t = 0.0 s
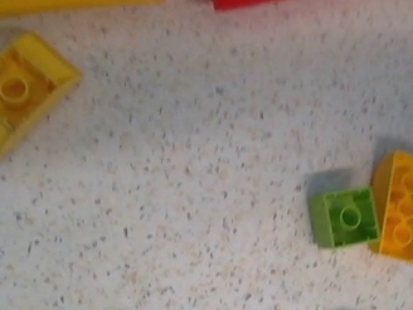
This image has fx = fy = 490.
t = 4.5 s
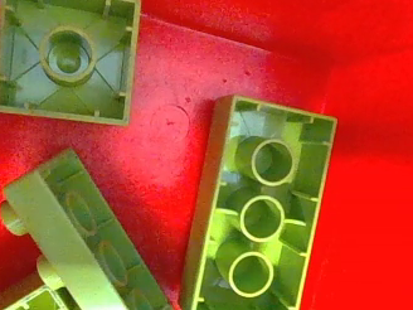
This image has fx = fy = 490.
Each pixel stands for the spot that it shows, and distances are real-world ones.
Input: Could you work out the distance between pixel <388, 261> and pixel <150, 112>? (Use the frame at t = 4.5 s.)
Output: I get 8 cm.
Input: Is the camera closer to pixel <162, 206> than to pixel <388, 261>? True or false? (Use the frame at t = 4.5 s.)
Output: false
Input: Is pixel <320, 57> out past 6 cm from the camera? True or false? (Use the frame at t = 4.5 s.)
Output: true
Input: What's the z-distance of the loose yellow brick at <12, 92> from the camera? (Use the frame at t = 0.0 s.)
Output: 24 cm, roughly.
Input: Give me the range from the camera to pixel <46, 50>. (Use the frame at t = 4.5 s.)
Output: About 12 cm from the camera.
